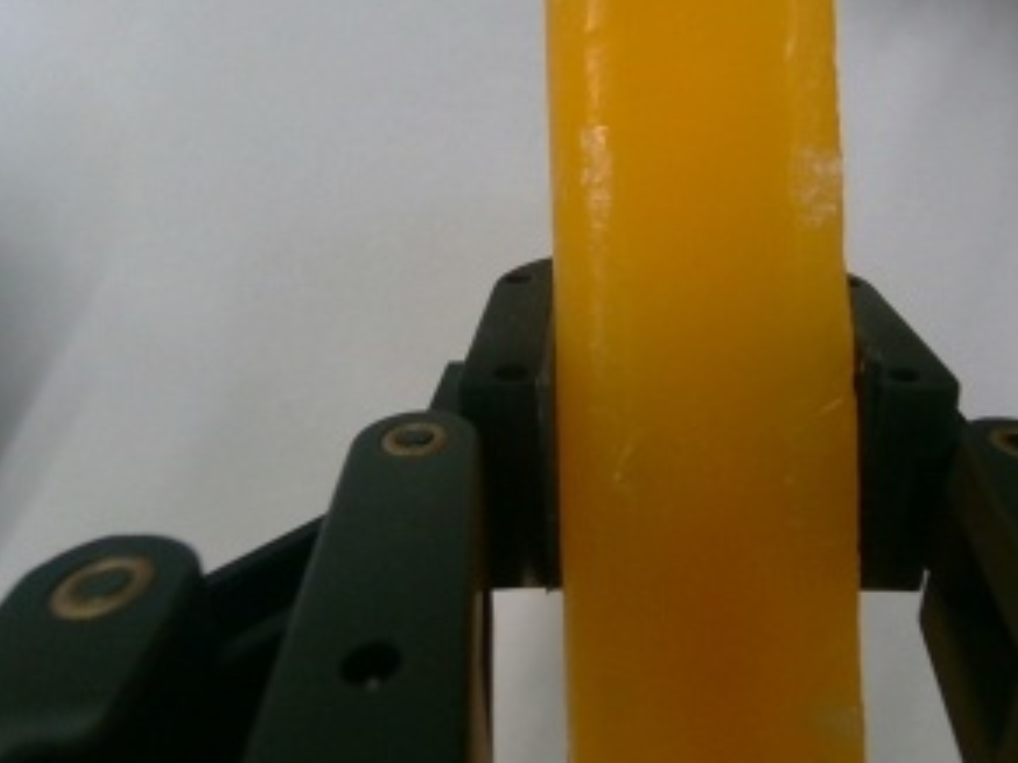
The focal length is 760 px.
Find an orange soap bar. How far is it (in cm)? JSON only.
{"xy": [701, 285], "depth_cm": 8.0}
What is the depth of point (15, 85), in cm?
17.1
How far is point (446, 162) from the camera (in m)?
0.174
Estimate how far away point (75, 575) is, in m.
0.060
